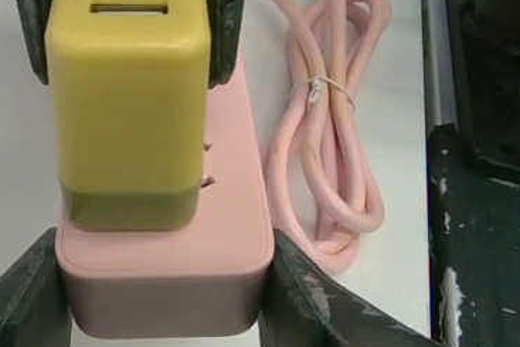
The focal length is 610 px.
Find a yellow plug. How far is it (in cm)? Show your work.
Position in the image: (128, 27)
Opposite edges: (50, 80), (207, 80)
Apparent size = 207 - 50 = 157 px
True size ≈ 2.5 cm
Depth = focal length · true size / apparent size = 610 · 2.5 / 157 = 9.7 cm
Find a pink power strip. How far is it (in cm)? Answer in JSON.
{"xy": [160, 283], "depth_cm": 11.6}
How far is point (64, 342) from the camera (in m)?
0.119
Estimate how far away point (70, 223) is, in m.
0.120
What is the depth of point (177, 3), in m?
0.098
